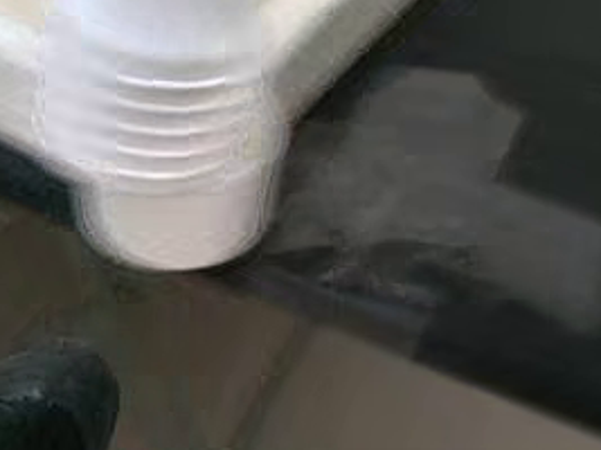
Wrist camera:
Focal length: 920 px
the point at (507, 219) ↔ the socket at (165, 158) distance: 0.134 metres
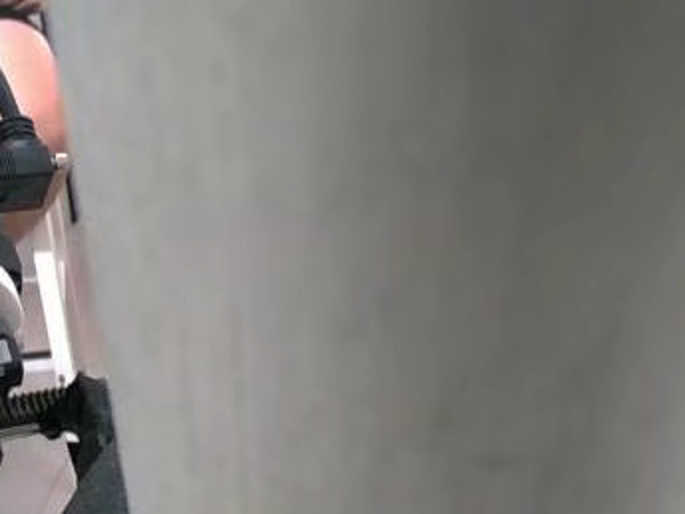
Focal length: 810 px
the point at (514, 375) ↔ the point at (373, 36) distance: 0.020 metres
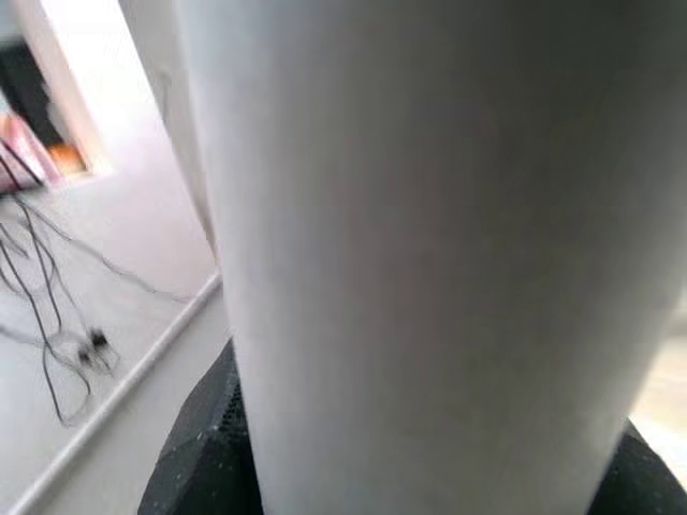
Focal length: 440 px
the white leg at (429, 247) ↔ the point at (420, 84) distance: 0.017 metres
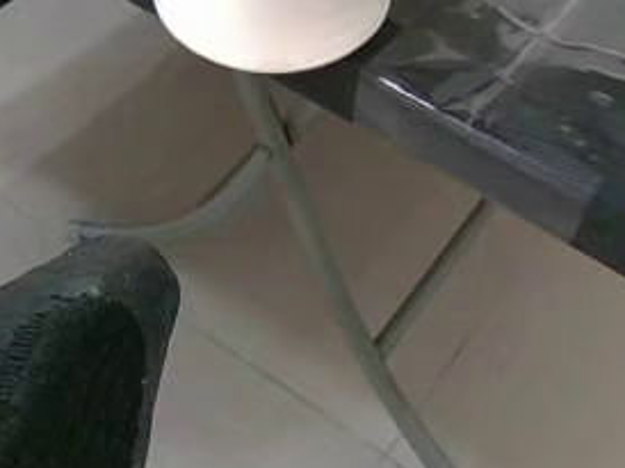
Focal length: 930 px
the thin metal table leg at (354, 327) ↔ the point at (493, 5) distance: 0.562 metres
